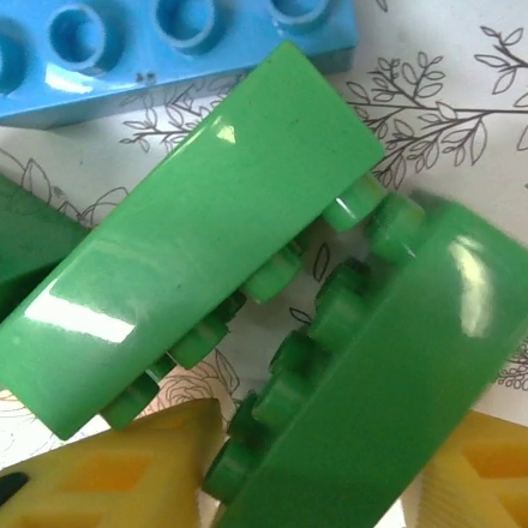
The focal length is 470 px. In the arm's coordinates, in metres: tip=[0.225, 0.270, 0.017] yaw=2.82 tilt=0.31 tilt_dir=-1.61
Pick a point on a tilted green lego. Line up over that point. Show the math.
Tilted green lego: at (395, 408)
Where the gripper would land: (308, 418)
Offset right in the picture: about 0.014 m
Offset up in the picture: about 0.016 m
Picture right, in the arm's axes = (cos(yaw), sin(yaw)) = (cos(2.82), sin(2.82)) = (-0.949, 0.316)
Picture up, in the arm's axes = (-sin(yaw), cos(yaw)) = (-0.316, -0.949)
Move = offset right * picture right + offset up * picture up = 0.014 * (-0.949, 0.316) + 0.016 * (-0.316, -0.949) = (-0.018, -0.011) m
New position = tip + move = (0.225, 0.270) + (-0.018, -0.011) = (0.207, 0.259) m
Distance to move = sqrt((-0.018)^2 + (-0.011)^2) = 0.021 m
Lined up before the move (within 0.02 m)? 0.021 >= 0.02, so no
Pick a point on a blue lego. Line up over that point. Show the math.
Blue lego: at (144, 24)
Where the gripper would land: (308, 418)
Offset right in the picture: about -0.022 m
Offset up in the picture: about 0.071 m
Picture right, in the arm's axes = (cos(yaw), sin(yaw)) = (cos(2.82), sin(2.82)) = (-0.949, 0.316)
Picture up, in the arm's axes = (-sin(yaw), cos(yaw)) = (-0.316, -0.949)
Move = offset right * picture right + offset up * picture up = -0.022 * (-0.949, 0.316) + 0.071 * (-0.316, -0.949) = (-0.002, -0.074) m
New position = tip + move = (0.225, 0.270) + (-0.002, -0.074) = (0.223, 0.196) m
Distance to move = sqrt((-0.002)^2 + (-0.074)^2) = 0.074 m
Lined up before the move (within 0.02 m)? 0.074 >= 0.02, so no
